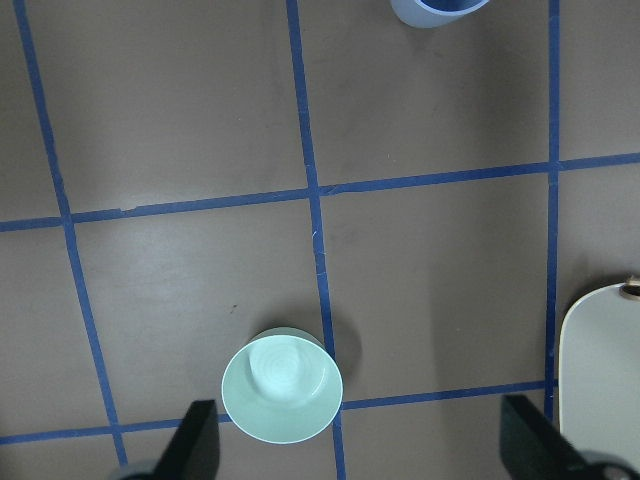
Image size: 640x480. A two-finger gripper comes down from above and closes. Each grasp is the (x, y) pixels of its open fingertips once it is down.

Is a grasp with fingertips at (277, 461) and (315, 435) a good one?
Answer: No

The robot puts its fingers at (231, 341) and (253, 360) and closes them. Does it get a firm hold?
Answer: Yes

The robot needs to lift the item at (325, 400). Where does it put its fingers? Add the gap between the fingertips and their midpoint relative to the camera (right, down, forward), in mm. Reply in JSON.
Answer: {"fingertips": [[217, 369], [252, 374]], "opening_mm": 37, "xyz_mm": [-95, 140, 480]}

